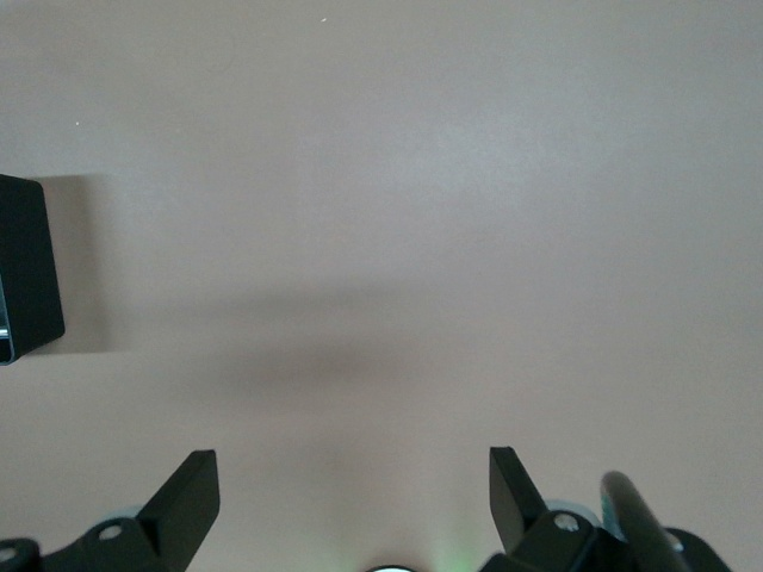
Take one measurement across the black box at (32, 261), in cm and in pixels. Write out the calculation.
Physical span ≈ 22.5 cm
Opposite edges: (32, 181), (32, 349)
Apparent span = 349 - 181 = 168 px
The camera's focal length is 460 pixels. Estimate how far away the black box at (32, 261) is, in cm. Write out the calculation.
Distance from the camera = focal length × physical span / apparent span = 460 × 22.5 / 168 = 61.6 cm
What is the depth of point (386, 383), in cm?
66.5
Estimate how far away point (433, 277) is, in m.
0.638
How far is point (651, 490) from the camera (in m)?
0.672
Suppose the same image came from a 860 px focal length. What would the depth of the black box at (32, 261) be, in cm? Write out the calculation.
Distance from the camera = focal length × physical span / apparent span = 860 × 22.5 / 168 = 115.2 cm
